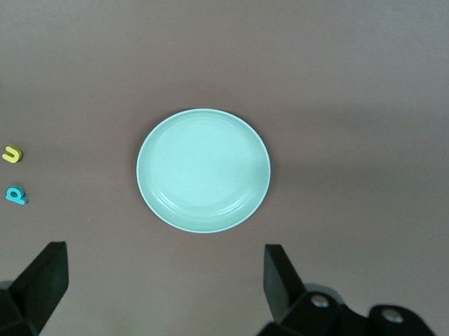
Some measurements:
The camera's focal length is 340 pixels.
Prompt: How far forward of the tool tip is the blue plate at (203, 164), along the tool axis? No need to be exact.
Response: Approximately 35 cm.

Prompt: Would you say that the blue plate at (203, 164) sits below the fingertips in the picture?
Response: No.

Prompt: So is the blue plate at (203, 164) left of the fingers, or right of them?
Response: Right.

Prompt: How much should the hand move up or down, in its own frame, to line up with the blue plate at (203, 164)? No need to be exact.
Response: 4 cm down.

